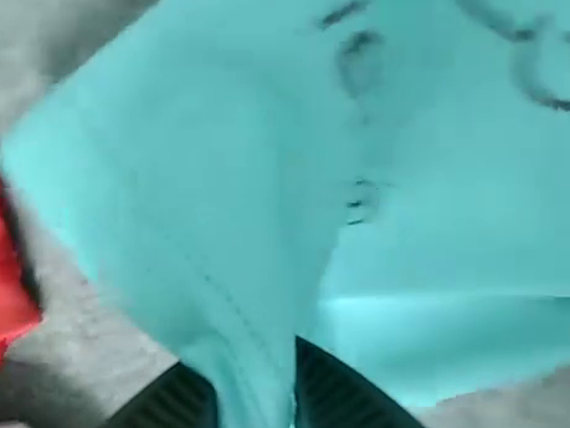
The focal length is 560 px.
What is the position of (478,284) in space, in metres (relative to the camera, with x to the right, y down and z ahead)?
(0.050, 0.018, 0.143)

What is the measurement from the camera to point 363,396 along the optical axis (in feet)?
0.340

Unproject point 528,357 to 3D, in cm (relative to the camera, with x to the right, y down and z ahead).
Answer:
(6.7, 3.9, 15.1)

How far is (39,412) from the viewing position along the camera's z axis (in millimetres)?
171

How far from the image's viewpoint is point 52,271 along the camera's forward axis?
150mm

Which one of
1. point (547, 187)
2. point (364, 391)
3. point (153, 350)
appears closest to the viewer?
point (364, 391)

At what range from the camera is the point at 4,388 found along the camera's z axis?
0.167 metres

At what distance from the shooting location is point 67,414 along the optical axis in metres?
0.172

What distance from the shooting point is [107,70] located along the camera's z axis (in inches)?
4.47

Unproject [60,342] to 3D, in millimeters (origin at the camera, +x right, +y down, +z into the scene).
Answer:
(-64, 37, 161)

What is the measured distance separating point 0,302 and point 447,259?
11.0 cm

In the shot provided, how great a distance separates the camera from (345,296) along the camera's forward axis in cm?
14.3

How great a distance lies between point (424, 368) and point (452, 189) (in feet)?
0.166

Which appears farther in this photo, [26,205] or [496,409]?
[496,409]

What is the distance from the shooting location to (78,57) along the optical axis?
129 mm

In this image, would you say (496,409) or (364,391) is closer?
(364,391)

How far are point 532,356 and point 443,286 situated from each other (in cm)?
3.4

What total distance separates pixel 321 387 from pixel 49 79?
91mm

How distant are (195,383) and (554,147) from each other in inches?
3.85

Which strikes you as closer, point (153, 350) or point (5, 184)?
point (5, 184)

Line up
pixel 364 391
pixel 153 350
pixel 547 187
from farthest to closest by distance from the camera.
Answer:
pixel 153 350
pixel 547 187
pixel 364 391

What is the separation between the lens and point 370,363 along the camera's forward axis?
150mm

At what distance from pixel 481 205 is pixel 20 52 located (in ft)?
0.366
